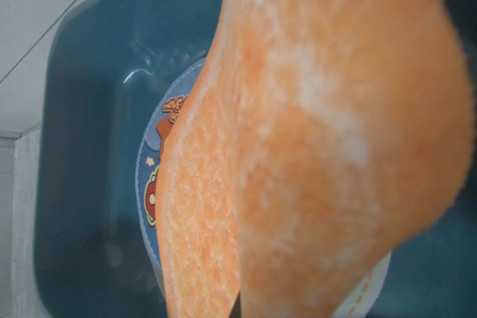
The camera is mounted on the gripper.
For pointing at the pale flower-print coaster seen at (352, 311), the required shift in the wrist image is down.
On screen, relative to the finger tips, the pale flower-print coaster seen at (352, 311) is lower.
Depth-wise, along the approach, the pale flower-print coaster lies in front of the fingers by 1.6cm.
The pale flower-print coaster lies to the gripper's right.
